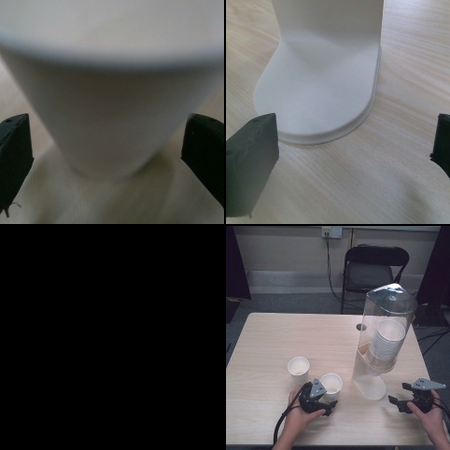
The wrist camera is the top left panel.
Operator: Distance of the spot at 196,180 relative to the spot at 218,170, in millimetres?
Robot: about 39 millimetres
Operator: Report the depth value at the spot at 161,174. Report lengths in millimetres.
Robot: about 110 millimetres
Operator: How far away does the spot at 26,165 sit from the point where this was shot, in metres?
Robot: about 0.081 metres
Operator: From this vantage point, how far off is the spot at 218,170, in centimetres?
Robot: about 7.4 centimetres
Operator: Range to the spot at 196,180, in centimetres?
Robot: about 10.9 centimetres
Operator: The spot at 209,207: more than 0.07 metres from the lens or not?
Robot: yes
